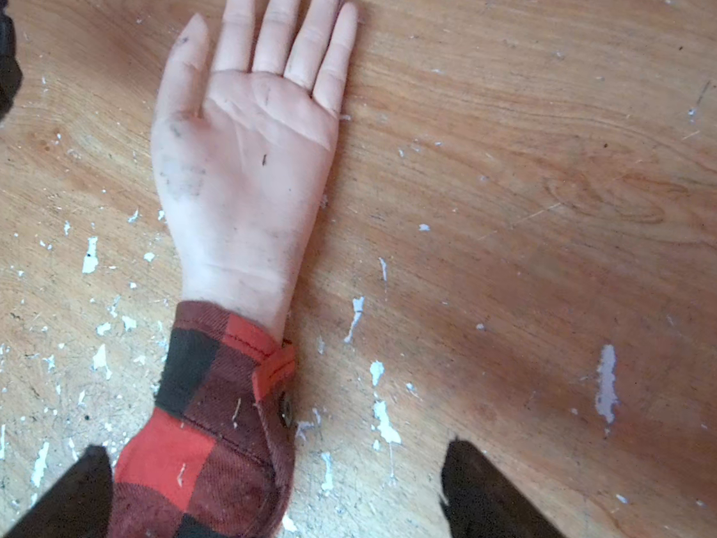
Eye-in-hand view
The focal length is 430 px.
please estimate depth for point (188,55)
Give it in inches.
7.2 in, roughly.
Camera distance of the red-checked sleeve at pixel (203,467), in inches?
That's 6.0 in.
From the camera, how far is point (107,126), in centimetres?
23.3 cm.
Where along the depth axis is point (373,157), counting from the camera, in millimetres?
I'd estimate 219 mm.
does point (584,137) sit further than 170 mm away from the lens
Yep.
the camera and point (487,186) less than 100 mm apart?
Nope.
